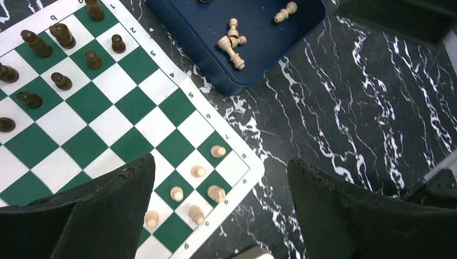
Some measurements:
Which side would I find the board at (x=133, y=110) on relative to my fingers, left or right?
A. left
B. right
A
how far from the tan pawn at (x=195, y=213) are the gripper tips right now
A. 9.6 cm
B. 3.1 cm
C. 5.5 cm
D. 16.9 cm
D
How far do I need to slide sideways to line up with the blue tray at (x=195, y=13)?
A. right 3.7 cm
B. left 3.7 cm
B
Robot self-check: advance 30 cm in gripper direction; still short of the board at (x=133, y=110)?
A. Yes
B. No
B
What's the depth of the blue tray at (x=195, y=13) in this frame?
A. 14.6 cm
B. 47.6 cm
C. 21.7 cm
D. 32.1 cm
D
